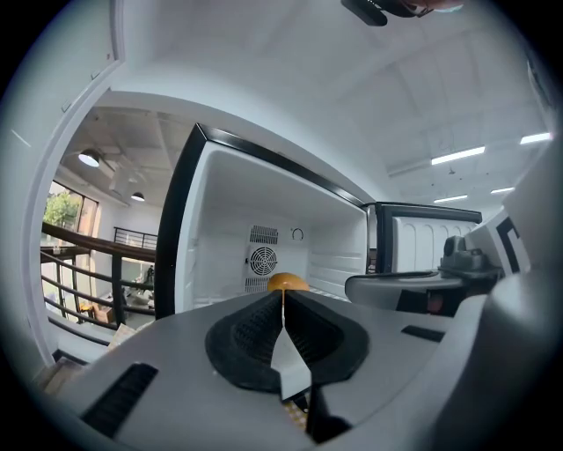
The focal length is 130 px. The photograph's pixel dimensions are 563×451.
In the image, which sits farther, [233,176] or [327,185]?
[327,185]

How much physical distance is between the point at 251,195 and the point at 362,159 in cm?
278.3

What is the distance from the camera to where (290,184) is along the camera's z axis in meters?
0.21

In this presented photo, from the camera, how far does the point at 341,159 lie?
173.9 centimetres

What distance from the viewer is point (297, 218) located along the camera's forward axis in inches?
16.01

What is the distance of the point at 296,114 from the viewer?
136.5 centimetres

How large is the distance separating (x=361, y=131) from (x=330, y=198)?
10.888 ft

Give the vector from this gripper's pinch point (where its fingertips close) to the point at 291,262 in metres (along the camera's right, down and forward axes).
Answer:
(0.023, 0.069, 0.321)

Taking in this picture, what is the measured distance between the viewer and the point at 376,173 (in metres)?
2.51

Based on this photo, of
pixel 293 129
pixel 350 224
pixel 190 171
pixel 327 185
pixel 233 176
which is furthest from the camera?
pixel 293 129

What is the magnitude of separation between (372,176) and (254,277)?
9.803 feet

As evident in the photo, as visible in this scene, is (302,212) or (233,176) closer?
(233,176)

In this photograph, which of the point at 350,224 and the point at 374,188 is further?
the point at 374,188

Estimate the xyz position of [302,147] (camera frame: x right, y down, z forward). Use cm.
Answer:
(21.9, -85.5, 133.1)

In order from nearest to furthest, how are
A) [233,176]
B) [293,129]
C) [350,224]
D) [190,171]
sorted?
[190,171] < [233,176] < [350,224] < [293,129]

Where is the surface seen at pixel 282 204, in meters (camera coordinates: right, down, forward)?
(0.001, -0.047, 0.303)

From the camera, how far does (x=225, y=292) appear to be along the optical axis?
0.31 metres

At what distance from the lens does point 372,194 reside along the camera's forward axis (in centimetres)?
220.9

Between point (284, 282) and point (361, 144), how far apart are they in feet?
10.19

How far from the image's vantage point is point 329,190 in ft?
0.80

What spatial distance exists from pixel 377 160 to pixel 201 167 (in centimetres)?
385.2

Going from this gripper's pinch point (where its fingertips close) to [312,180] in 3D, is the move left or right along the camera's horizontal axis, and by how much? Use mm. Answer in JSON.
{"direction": "right", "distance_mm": 45}

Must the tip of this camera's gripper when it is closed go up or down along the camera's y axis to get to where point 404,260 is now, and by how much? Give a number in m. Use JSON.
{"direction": "down", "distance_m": 0.033}

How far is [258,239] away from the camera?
14.80 inches

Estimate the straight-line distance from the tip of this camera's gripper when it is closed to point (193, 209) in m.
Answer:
0.12

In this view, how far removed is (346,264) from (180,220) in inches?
14.87

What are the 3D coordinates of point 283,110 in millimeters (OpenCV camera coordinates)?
(18, -1344, 1271)
